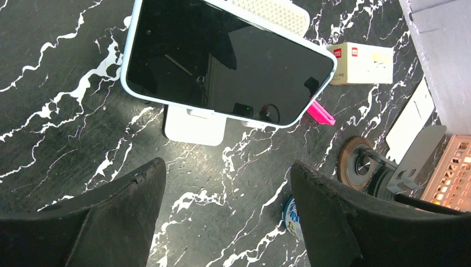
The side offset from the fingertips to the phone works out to 0.9 centimeters to the left.
